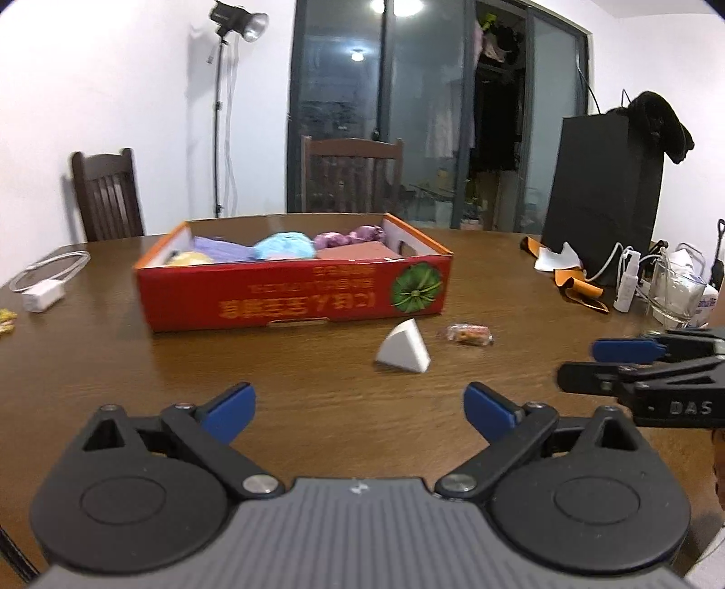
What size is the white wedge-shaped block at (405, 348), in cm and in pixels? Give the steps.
Physical span ≈ 4.4 cm
Opposite edges: (400, 369), (413, 319)
Span in the image = √((413 - 400)² + (369 - 319)²) = 52 px
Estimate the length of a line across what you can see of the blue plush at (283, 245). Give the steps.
Physical span ≈ 8.8 cm
Opposite edges: (252, 247), (313, 245)
Span in the image = √((313 - 252)² + (247 - 245)²) = 61 px
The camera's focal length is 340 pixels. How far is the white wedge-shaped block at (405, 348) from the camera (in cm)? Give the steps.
Distance from the camera = focal length · physical span / span in the image = 340 · 4.4 / 52 = 28.8 cm
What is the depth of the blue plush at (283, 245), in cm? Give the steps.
Distance from the camera = focal length · physical span / span in the image = 340 · 8.8 / 61 = 49.0 cm
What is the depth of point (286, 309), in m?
0.33
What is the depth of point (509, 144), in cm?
276.9
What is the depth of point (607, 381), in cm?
15.2
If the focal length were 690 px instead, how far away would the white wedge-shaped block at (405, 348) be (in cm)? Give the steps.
Distance from the camera = focal length · physical span / span in the image = 690 · 4.4 / 52 = 58.4 cm
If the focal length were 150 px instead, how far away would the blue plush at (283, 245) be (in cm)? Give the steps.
Distance from the camera = focal length · physical span / span in the image = 150 · 8.8 / 61 = 21.6 cm
